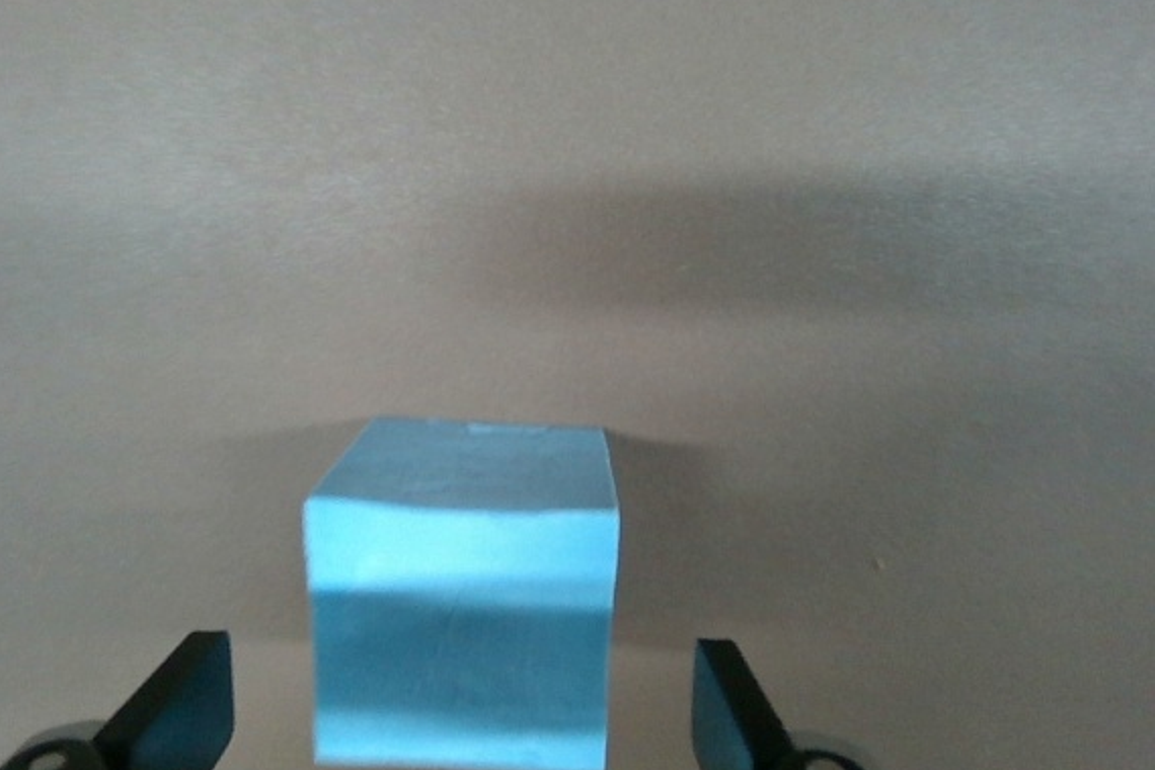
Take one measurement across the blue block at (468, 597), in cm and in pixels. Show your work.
True size ≈ 5.7 cm
Opposite edges: (308, 588), (614, 606)
Size in pixels = √((614 − 308)² + (606 − 588)²) = 307 px
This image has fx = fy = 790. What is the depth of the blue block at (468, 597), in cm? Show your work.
Depth = focal length × true size ÷ size in pixels = 790 × 5.7 ÷ 307 = 14.7 cm
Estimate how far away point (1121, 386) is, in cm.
19.5
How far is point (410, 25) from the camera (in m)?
0.186
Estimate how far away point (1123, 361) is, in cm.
19.4
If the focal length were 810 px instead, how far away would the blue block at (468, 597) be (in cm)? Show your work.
Depth = focal length × true size ÷ size in pixels = 810 × 5.7 ÷ 307 = 15.0 cm
